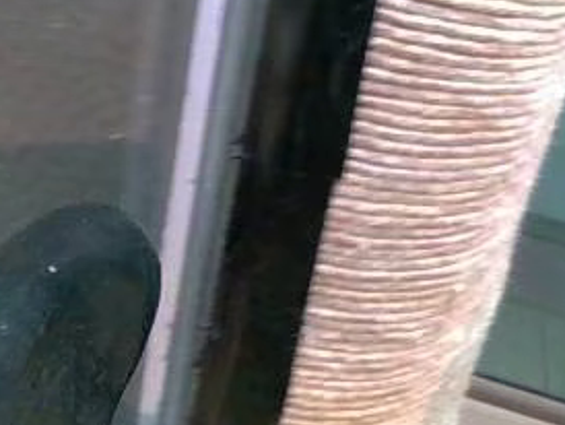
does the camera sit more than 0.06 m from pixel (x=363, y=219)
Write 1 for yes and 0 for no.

1

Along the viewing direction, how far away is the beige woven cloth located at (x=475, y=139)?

0.096 m

